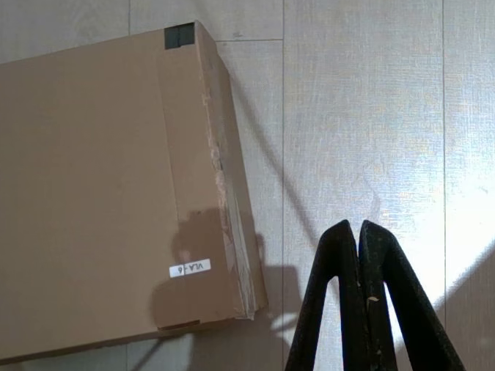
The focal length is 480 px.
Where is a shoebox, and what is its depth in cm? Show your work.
Location: (59, 199)
Edge pixels: (37, 56), (90, 346)
Apparent size = sqrt((90 - 37)^2 + (346 - 56)^2) = 295 px
Actual size: about 29.9 cm
Depth = focal length * actual size / apparent size = 480 * 29.9 / 295 = 48.7 cm
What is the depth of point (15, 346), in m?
0.45
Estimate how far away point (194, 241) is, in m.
0.45
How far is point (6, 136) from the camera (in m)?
0.47
